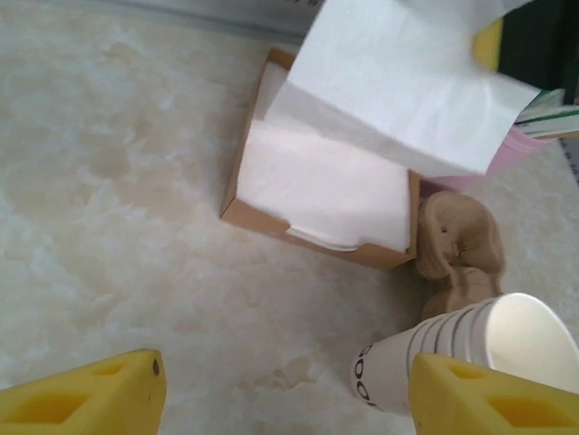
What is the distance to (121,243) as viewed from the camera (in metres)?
0.377

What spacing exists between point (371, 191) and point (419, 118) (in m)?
0.141

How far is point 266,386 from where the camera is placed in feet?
1.235

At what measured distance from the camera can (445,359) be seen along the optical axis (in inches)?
3.38

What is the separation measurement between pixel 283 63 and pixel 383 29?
0.643 feet

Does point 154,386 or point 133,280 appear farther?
point 133,280

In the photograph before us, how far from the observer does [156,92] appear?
0.453 meters

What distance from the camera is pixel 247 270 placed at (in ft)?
1.356

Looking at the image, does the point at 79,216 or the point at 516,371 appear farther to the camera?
the point at 79,216

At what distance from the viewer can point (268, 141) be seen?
425mm

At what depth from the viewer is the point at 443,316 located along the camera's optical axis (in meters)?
0.319

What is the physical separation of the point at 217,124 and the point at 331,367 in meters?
0.297

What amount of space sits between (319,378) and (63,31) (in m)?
0.461

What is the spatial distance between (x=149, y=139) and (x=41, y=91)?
115mm

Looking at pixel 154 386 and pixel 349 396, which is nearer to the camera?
pixel 154 386

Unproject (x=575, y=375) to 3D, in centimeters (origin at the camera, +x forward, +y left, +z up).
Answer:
(27.5, -19.7, -10.9)

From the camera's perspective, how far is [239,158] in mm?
409

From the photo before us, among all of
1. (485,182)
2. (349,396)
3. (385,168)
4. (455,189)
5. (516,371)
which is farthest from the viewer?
(485,182)

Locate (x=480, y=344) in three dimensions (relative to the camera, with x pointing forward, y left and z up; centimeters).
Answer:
(25.5, -12.2, -8.1)

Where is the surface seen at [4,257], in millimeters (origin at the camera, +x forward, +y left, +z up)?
(336, 243, -34)

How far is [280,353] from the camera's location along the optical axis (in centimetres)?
39.3

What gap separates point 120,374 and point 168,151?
381 millimetres

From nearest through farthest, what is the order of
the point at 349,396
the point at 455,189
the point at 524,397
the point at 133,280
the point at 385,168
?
the point at 524,397, the point at 133,280, the point at 349,396, the point at 385,168, the point at 455,189
